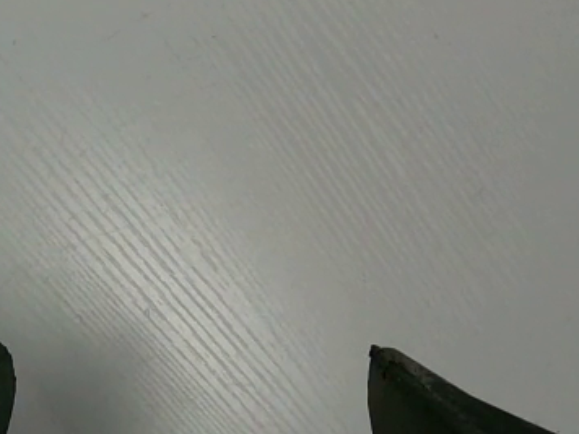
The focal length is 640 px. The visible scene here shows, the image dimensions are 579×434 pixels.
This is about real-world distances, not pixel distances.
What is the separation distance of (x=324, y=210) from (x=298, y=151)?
27 millimetres

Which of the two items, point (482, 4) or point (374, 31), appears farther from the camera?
point (482, 4)

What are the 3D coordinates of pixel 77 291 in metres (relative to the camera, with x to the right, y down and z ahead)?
(-0.078, 0.027, 0.228)

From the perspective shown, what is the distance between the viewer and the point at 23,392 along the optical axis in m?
0.21

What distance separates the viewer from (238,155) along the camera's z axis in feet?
0.86

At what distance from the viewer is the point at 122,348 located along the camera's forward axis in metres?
0.23

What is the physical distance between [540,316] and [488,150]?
3.25 inches

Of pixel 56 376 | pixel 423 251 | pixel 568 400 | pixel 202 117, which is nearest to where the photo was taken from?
pixel 56 376

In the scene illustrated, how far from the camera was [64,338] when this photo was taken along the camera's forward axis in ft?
0.73

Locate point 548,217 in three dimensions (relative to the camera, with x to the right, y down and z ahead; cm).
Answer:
(12.3, 0.1, 32.5)

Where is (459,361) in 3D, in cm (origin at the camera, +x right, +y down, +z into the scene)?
(7.6, 6.6, 29.4)

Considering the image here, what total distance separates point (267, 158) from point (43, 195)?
3.58 inches

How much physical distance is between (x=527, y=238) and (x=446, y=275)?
5.0 centimetres

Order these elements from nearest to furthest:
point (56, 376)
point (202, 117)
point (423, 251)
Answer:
point (56, 376)
point (202, 117)
point (423, 251)

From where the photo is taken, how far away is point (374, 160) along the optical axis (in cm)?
28.7

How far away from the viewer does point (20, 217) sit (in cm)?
22.3

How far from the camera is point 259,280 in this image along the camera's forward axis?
0.26 meters

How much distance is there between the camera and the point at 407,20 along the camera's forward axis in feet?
0.99

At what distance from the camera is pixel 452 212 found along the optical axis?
0.30 m

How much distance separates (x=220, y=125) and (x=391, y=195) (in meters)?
0.08

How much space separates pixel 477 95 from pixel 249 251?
0.444 feet

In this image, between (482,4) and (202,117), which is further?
(482,4)

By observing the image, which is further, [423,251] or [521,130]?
[521,130]
